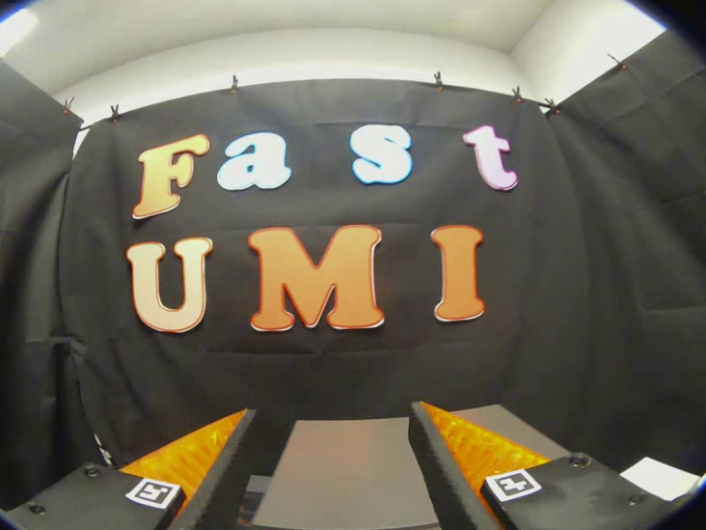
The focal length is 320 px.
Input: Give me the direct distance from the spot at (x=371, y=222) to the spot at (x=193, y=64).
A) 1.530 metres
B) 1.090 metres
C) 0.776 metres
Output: A
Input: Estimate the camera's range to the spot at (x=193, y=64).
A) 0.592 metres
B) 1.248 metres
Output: B
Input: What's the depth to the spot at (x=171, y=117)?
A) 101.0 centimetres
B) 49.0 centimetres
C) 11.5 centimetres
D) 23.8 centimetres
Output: A
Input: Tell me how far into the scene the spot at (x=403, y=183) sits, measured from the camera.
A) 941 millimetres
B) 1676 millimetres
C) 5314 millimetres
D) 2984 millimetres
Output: A
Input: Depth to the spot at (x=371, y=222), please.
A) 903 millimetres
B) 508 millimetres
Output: A
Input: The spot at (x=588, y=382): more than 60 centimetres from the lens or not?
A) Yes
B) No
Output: A
